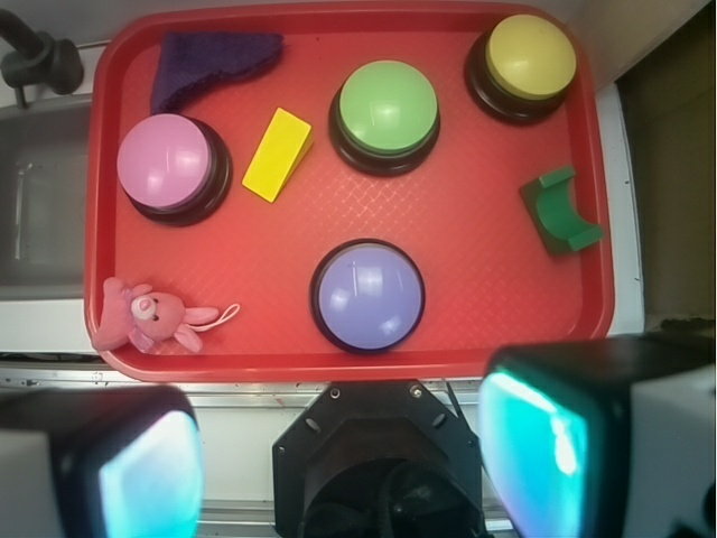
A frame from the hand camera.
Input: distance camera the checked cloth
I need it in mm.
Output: Checked cloth not visible
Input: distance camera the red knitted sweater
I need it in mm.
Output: No red knitted sweater in view
Input: How far is point 497,340 from where the picture was taken? I need it in mm.
Output: 282
Input: Where in the image do you see a yellow button, and how far from the camera (in mm)?
Output: 529,57, 262 mm
